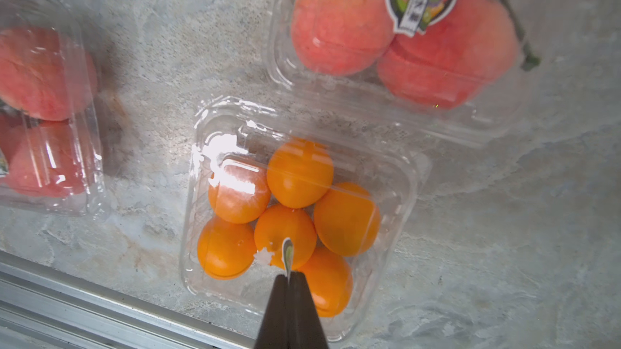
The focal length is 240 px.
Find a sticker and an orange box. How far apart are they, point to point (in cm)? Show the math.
Sticker: pixel (287, 252), depth ≈ 12.2 cm
Orange box: pixel (300, 216), depth ≈ 13.4 cm
Gap across the image ≈ 1.5 cm
Depth gap = 13.4 - 12.2 = 1.2 cm
Total distance = √(gap across the image² + depth gap²) = √(1.5² + 1.2²) = 1.9 cm
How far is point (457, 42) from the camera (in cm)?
8.3
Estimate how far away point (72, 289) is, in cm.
19.3
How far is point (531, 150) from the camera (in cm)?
12.5
